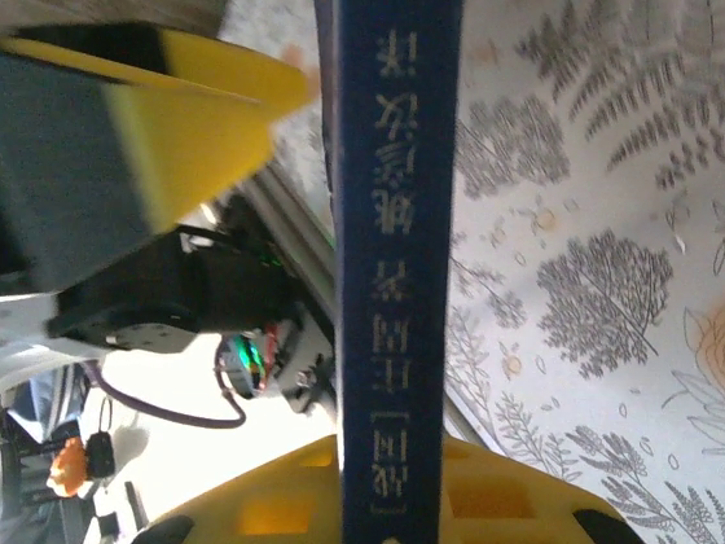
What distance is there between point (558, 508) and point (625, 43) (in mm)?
213

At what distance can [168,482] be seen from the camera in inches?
22.03

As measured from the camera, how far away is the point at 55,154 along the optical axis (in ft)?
0.372

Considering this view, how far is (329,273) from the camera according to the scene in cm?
36.1

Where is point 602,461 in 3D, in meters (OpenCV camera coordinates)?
(0.103, 0.081, 0.213)

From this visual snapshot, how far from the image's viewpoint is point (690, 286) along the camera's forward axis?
0.190 metres

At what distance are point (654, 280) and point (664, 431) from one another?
0.060 meters

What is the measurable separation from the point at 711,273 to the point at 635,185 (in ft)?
0.149

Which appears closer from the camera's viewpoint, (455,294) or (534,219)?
(534,219)

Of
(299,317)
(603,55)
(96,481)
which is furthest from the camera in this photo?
(96,481)

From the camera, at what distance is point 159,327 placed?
0.312m

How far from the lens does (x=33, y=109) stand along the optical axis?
0.357ft

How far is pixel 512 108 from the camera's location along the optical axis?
250 mm

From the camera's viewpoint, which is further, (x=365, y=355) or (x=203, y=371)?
(x=203, y=371)

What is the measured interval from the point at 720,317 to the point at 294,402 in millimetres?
274

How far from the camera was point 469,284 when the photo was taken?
0.268 m

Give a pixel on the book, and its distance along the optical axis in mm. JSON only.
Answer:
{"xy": [389, 213], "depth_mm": 47}

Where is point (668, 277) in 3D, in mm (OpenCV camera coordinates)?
(121, 2, 196)
